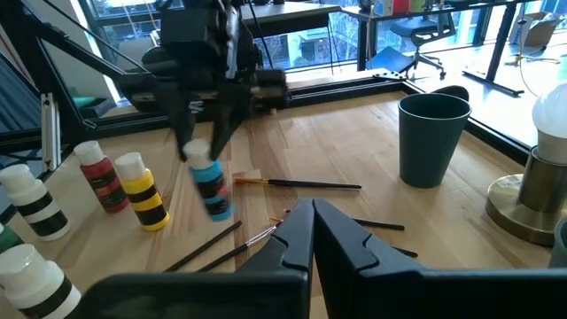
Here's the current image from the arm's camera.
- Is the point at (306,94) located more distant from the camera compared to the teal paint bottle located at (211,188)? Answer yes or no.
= Yes.
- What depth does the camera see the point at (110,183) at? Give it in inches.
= 14.8
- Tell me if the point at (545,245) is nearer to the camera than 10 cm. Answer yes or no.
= No.
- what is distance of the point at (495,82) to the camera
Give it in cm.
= 277.0
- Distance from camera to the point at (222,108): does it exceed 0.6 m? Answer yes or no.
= No.
